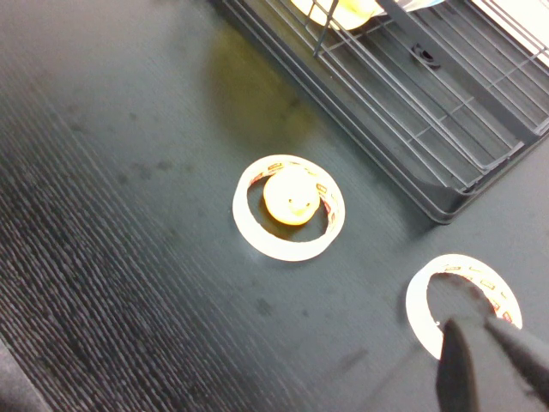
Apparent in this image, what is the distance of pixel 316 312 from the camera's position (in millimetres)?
415

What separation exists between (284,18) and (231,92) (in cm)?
11.4

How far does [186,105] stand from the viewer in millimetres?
477

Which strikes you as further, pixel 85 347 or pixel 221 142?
pixel 221 142

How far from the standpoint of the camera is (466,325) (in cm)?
10.9

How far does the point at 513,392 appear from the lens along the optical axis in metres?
0.086

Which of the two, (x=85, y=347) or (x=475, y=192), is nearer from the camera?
(x=85, y=347)

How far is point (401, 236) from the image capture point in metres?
0.476

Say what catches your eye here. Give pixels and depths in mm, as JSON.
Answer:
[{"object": "tape roll", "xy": [462, 301], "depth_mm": 460}]

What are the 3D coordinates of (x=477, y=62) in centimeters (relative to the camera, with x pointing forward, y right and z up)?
(62.8, 24.4, 18.6)

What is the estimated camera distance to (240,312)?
39.7cm

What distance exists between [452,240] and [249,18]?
0.305 metres

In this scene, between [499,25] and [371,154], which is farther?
[499,25]

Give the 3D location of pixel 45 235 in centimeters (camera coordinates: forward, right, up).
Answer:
(38.3, -16.6, -1.3)

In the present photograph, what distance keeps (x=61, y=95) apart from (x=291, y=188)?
0.688ft

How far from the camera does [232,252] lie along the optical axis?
419 millimetres

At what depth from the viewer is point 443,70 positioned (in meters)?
0.599

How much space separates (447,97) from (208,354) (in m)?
0.391
